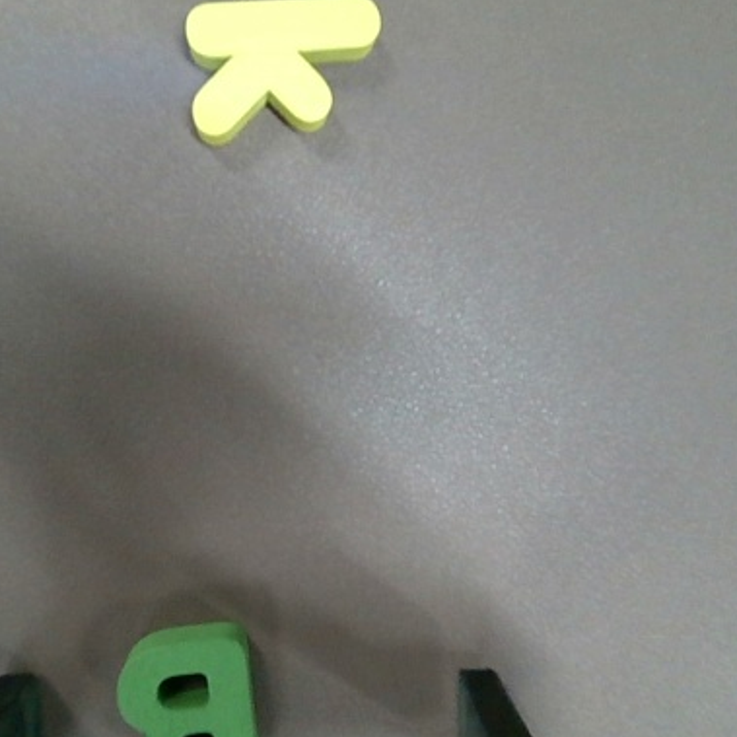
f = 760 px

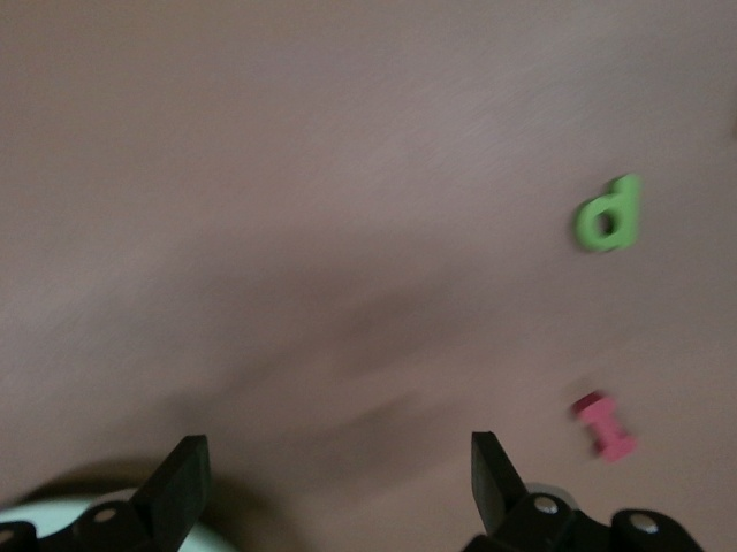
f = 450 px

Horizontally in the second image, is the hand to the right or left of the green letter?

left

